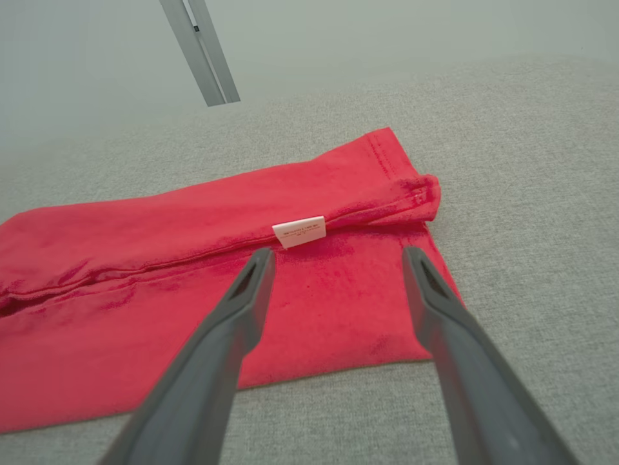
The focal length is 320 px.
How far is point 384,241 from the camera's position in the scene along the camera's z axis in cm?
18.4

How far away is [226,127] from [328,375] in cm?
27.7

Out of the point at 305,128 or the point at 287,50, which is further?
the point at 287,50

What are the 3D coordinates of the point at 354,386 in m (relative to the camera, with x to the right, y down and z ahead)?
(0.021, 0.071, 0.145)

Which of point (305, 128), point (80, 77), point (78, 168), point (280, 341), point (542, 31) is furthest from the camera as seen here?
point (80, 77)

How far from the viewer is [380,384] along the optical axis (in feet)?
0.472

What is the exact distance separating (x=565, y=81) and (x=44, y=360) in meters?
0.467

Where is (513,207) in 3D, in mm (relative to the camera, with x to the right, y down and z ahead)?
(127, -15, 191)

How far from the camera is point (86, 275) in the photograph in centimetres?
19.8

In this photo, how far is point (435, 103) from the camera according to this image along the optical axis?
297mm

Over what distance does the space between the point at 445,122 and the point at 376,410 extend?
233 mm

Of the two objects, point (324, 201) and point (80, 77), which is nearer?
point (324, 201)

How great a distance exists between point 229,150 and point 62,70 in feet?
2.081

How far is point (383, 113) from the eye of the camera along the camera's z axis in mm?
297

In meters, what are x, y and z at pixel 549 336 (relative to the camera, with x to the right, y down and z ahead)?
(0.111, 0.049, 0.140)

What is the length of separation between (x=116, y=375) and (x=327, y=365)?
10.9 cm

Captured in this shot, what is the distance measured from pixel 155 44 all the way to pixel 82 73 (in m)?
0.179

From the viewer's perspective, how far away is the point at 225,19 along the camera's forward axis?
602mm

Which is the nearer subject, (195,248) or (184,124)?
(195,248)

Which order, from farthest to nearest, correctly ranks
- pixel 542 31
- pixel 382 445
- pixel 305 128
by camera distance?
1. pixel 542 31
2. pixel 305 128
3. pixel 382 445

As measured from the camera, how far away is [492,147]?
0.765ft

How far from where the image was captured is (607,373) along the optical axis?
0.415 ft

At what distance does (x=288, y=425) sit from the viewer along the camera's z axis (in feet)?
0.468
